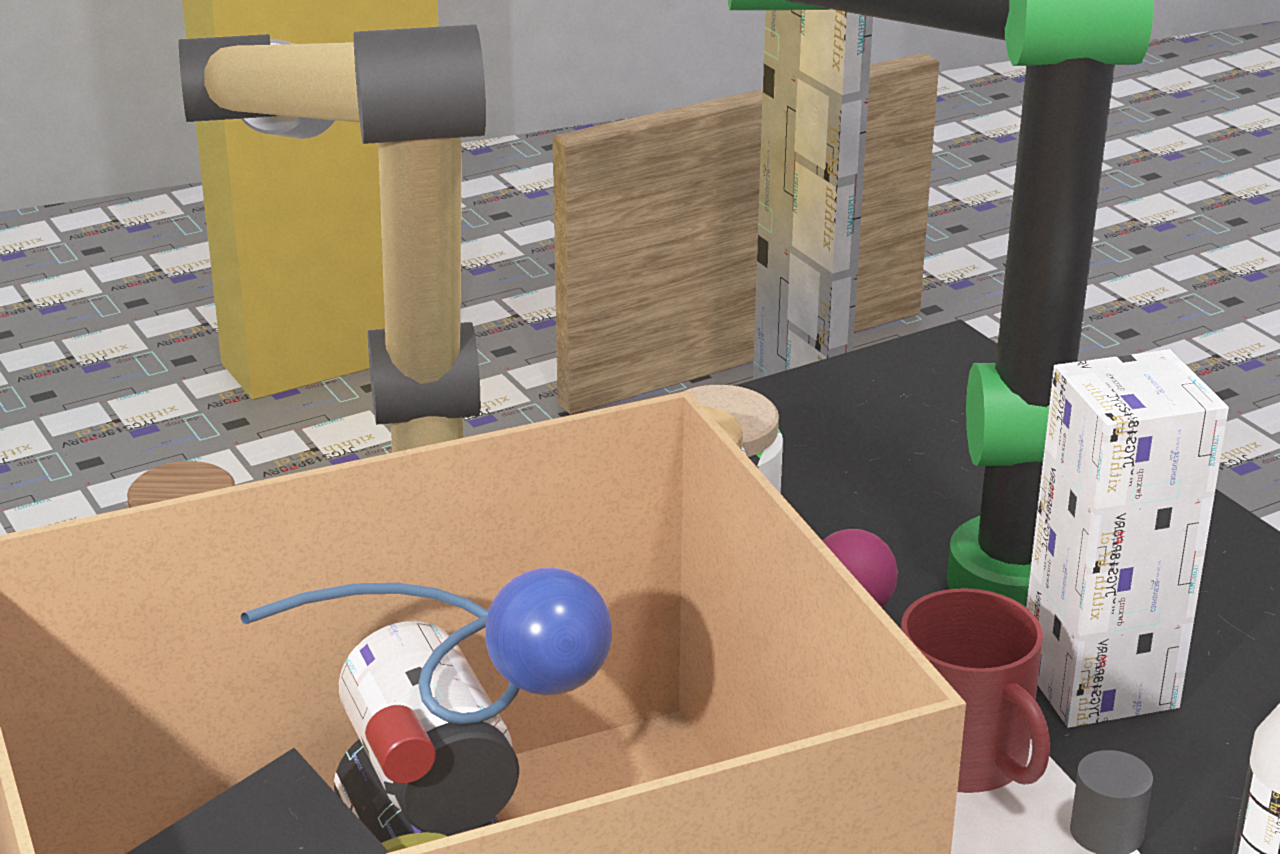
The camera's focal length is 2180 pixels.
Could you check if the box @ (1122, 532) is closer to the camera than 200 centimetres?
A. Yes B. No
A
Could you check if the cylinder @ (400, 743) is closer to the camera than 45 centimetres?
A. Yes B. No
B
Could you check if the surface at (409, 151) is closer to the camera than 160 centimetres?
A. Yes B. No
A
